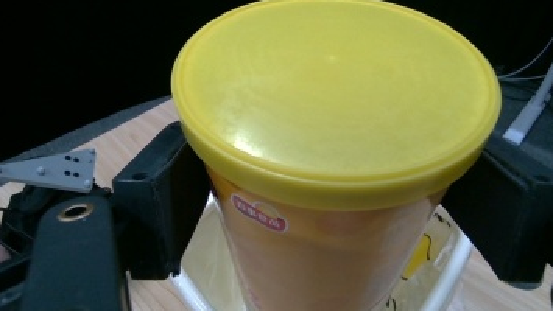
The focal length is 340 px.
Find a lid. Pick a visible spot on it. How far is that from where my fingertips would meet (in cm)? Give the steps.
Where the fingertips would meet: pixel (322, 147), depth ≈ 11.2 cm
Lid: pixel (335, 92), depth ≈ 7.1 cm
Ahead = object depth - fingertip depth = 7.1 - 11.2 = -4.1 cm
Right of the fingertips ≈ 0.0 cm
Down from the fingertips ≈ -1.4 cm
Total distance = √(ahead² + right² + down²) = √((-4.1)² + 0.0² + (-1.4)²) = 4.3 cm
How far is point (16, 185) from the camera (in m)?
0.445
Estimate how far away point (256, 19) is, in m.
0.091
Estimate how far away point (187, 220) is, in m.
0.082
